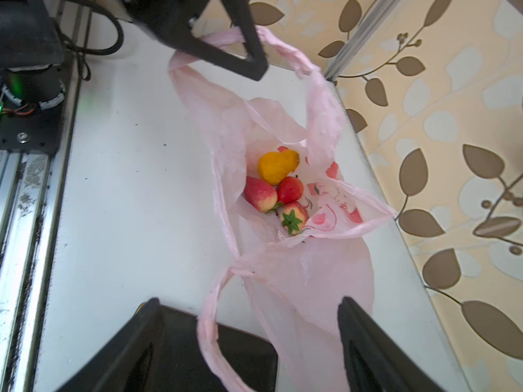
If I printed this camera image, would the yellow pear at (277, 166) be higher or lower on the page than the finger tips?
The yellow pear at (277, 166) is higher in the camera image.
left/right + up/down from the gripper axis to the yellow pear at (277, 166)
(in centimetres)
It's 5.5 centimetres to the right and 9.6 centimetres down.
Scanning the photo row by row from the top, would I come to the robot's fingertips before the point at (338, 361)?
Yes.
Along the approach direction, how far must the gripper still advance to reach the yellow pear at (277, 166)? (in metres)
The yellow pear at (277, 166) is 0.351 metres ahead.
